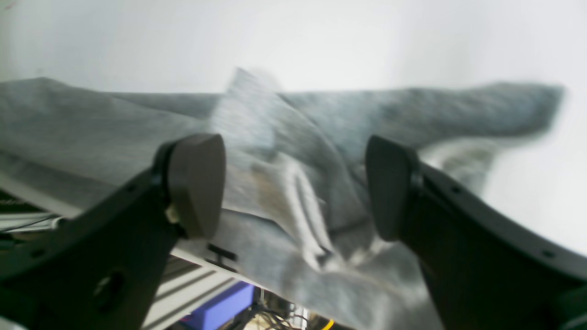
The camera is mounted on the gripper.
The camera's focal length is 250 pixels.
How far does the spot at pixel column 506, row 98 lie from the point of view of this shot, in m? 0.165
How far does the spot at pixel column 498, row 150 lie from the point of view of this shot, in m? 0.165
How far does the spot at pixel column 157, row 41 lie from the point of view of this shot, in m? 0.246
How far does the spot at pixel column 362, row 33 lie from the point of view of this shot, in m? 0.194
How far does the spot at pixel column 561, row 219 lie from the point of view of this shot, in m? 0.156
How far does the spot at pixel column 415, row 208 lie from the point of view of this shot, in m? 0.076
